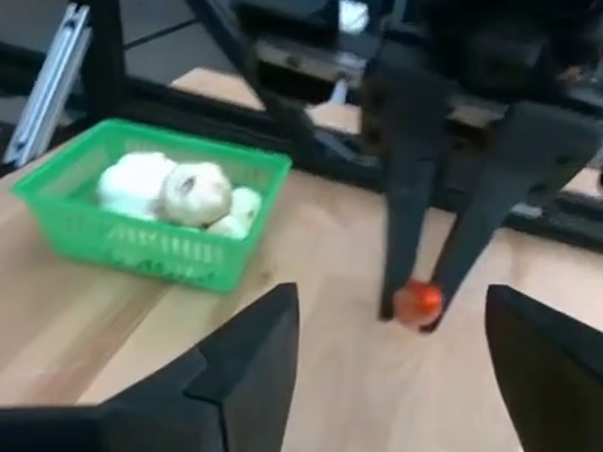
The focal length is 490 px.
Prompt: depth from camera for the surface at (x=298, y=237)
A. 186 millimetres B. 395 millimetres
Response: B. 395 millimetres

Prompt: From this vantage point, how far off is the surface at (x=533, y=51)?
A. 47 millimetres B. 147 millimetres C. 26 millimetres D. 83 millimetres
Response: B. 147 millimetres

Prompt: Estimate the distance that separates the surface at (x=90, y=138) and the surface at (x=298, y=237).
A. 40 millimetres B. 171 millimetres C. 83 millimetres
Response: B. 171 millimetres

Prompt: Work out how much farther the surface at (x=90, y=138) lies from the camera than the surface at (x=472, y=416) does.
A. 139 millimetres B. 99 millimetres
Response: B. 99 millimetres

